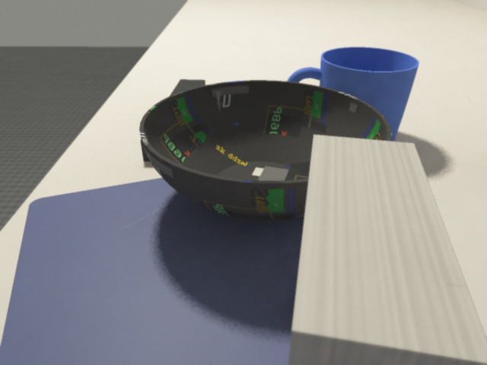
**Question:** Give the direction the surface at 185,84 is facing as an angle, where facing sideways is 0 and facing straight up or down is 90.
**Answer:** 90 deg.

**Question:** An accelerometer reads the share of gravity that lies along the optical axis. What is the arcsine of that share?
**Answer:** 32 deg.

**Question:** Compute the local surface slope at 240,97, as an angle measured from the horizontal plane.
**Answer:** 73 deg.

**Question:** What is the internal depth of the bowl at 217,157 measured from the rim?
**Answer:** 55 millimeters.

